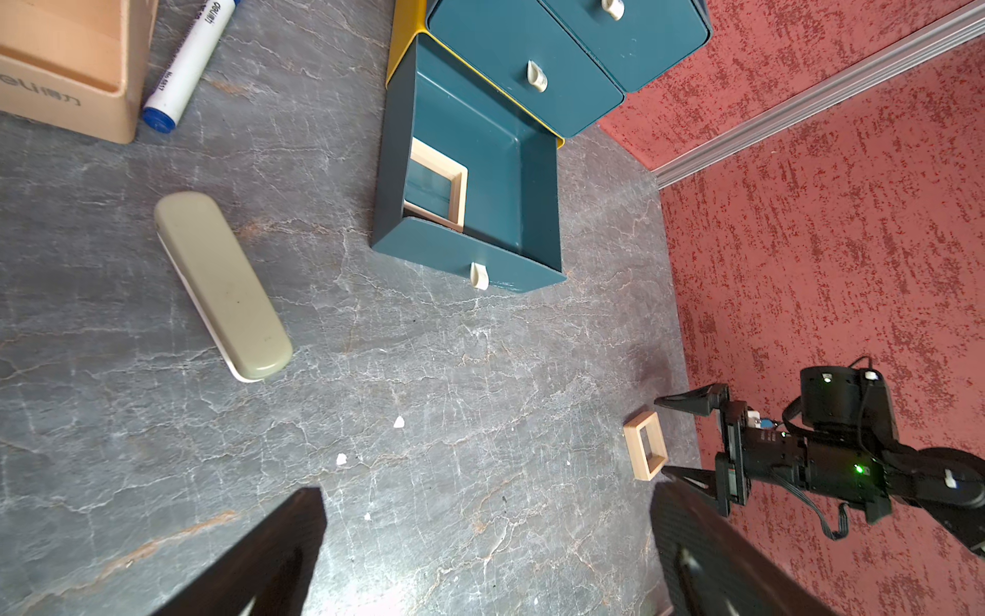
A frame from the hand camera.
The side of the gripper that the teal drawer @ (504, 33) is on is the right.
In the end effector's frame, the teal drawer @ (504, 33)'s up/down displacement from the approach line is 14.6 cm up.
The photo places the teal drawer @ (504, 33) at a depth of 28.0 cm.
